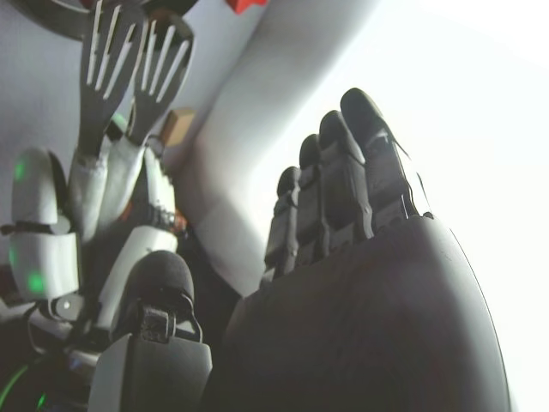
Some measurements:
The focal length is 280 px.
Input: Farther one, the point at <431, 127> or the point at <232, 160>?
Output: point at <232, 160>
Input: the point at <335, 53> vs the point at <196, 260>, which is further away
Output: point at <196, 260>
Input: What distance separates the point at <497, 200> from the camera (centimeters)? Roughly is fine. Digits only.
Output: 38
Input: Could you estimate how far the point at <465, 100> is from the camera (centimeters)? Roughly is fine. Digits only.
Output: 34
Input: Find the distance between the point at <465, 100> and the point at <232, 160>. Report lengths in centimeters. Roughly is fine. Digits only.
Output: 36
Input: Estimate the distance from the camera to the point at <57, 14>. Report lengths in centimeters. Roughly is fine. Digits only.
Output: 19
